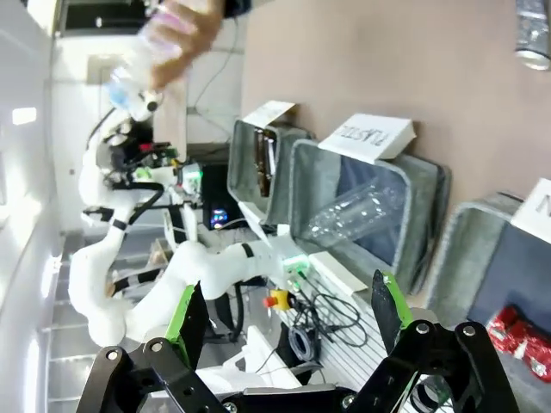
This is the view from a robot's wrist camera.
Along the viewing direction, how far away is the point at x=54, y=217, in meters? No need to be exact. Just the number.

4.17

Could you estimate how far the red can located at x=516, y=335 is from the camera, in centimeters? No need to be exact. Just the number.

29

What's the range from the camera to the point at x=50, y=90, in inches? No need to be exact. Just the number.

158

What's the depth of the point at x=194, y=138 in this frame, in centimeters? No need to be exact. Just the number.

256

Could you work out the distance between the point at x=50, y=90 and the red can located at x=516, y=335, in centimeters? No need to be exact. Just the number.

593

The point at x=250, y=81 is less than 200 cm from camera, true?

yes

